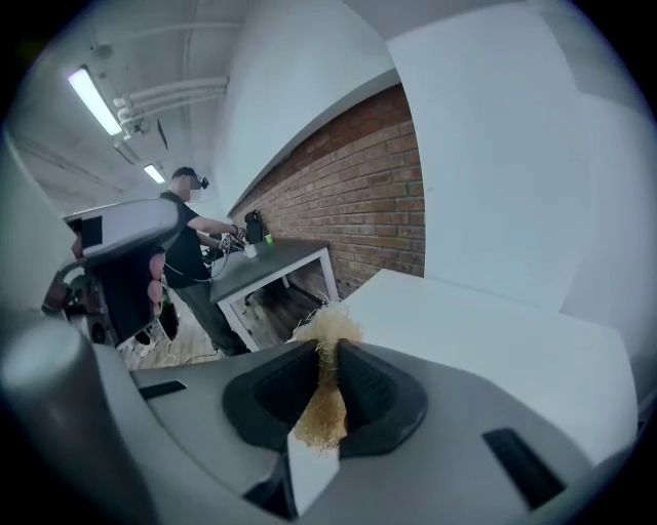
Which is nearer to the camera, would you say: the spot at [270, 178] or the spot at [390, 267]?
The spot at [390, 267], I think.

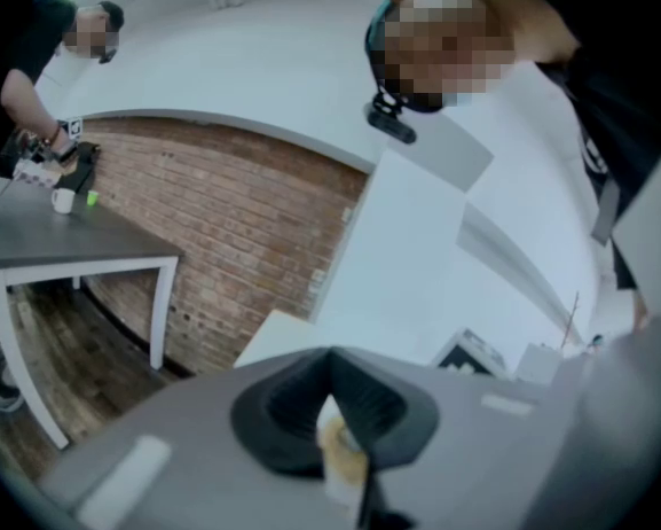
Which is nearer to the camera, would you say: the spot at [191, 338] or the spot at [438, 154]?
The spot at [438, 154], I think.

